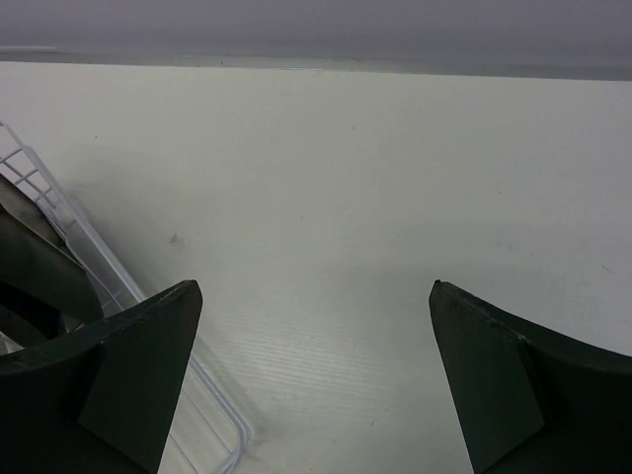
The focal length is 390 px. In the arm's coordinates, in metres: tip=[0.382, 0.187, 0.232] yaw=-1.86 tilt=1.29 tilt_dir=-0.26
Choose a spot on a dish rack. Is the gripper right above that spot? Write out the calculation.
Dish rack: pixel (209, 434)
Going straight down, the gripper lands at: (340, 363)
Gap right in the image ≈ -0.117 m
Gap up in the image ≈ -0.059 m
Image right, in the arm's axes = (cos(yaw), sin(yaw)) = (cos(-1.86), sin(-1.86)) = (-0.285, -0.958)
Image up, in the arm's axes = (-sin(yaw), cos(yaw)) = (0.958, -0.285)
Move = gap right × image right + gap up × image up = -0.117 × (-0.285, -0.958) + (-0.059) × (0.958, -0.285) = (-0.023, 0.129) m
New position = tip + move = (0.382, 0.187) + (-0.023, 0.129) = (0.359, 0.316) m
Length of the move = √((-0.023)² + 0.129²) = 0.131 m
Lined up (within 0.02 m)? 0.131 ≥ 0.02, so no
